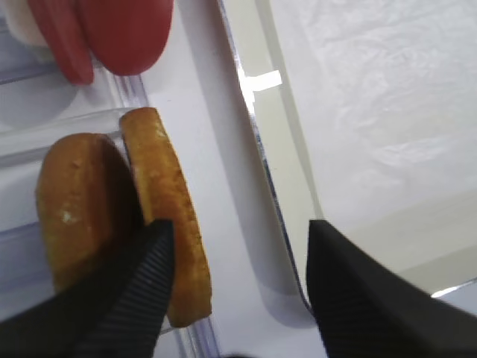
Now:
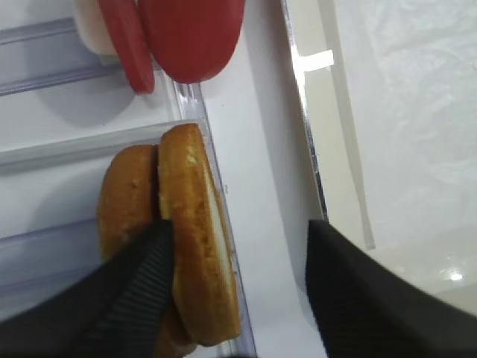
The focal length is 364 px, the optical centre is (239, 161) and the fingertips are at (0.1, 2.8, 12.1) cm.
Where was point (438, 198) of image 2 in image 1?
[383, 180]
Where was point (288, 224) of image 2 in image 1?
[242, 213]
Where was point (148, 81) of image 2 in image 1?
[85, 73]
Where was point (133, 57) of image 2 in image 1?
[63, 44]
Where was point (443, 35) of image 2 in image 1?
[374, 27]
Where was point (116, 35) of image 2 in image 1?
[43, 22]
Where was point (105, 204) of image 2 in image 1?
[44, 185]
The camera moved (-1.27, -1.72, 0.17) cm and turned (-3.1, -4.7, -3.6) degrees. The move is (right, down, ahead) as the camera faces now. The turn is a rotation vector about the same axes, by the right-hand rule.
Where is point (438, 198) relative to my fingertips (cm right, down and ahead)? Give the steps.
Match in image 1: (383, 180)
Lens distortion: small
With the camera's turn undone = (383, 180) rotated by (3.1, 4.7, 3.6) degrees = (417, 171)
Disparity in y = 171 - 198 = -27 px
Pixels from centre = 171 - 161 = 10 px
Depth = (focal length × move down - pixels from centre × move ahead) / disparity = (364 × (-1.72) - 10 × 0.17) / (-27) = (-626.08 - 1.7) / (-27) = -627.78 / (-27) = 23.3 cm
Right of the camera ≈ 12.6 cm
Down from the camera ≈ 2.3 cm
From the fingertips = (right, down, depth) - fingertips = (12.6, 2.3, 23.3) - (0.1, 2.8, 12.1) = (12.5, -0.5, 11.2) cm
Between the fingers? no
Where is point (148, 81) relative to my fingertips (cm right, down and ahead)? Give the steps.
Match in image 1: (85, 73)
Lens distortion: small
With the camera's turn undone = (85, 73) rotated by (3.1, 4.7, 3.6) degrees = (123, 46)
Disparity in y = 46 - 81 = -35 px
Pixels from centre = 46 - 161 = -115 px
Depth = (focal length × move down - pixels from centre × move ahead) / disparity = (364 × (-1.72) - (-115) × 0.17) / (-35) = (-626.08 - (-19.55)) / (-35) = -606.53 / (-35) = 17.3 cm
Right of the camera = (x - centre x) × depth / focal length = (148 - 239) × 17.3 / 364 = -4.3 cm
Down from the camera = (y - centre y) × depth / focal length = (81 - 161) × 17.3 / 364 = -3.8 cm
From the fingertips = (right, down, depth) - fingertips = (-4.3, -3.8, 17.3) - (0.1, 2.8, 12.1) = (-4.4, -6.6, 5.2) cm
Between the fingers? no
